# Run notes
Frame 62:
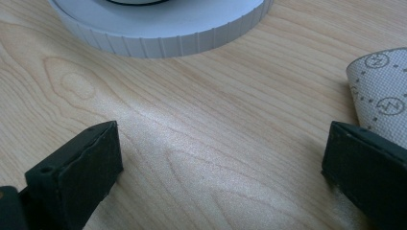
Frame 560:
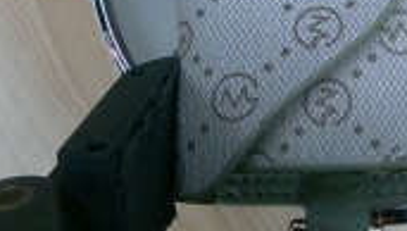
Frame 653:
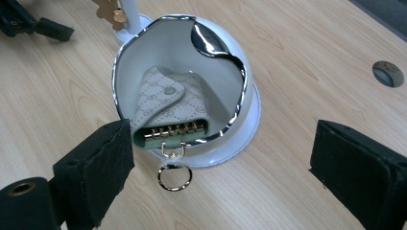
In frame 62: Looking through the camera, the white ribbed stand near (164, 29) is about twelve centimetres away.
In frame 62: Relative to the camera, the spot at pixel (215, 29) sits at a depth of twelve centimetres.
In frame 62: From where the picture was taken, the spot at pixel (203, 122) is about eleven centimetres away.
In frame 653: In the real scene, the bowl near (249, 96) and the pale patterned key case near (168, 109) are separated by seven centimetres, point to point.
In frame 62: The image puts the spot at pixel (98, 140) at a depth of seven centimetres.
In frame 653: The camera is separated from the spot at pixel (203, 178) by twenty-four centimetres.
